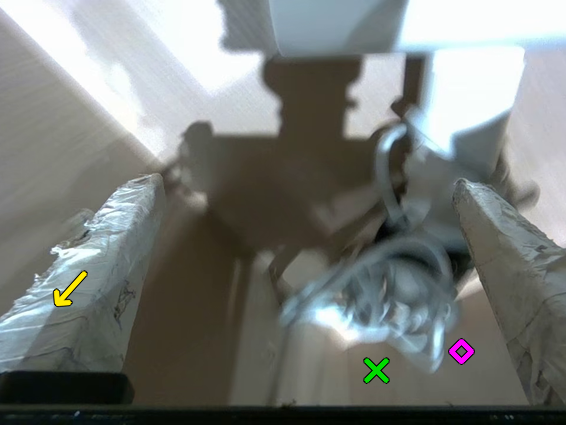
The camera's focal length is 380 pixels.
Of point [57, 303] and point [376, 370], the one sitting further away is point [376, 370].
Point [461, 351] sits 207 mm from the camera.
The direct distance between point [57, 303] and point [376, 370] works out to 210 mm.
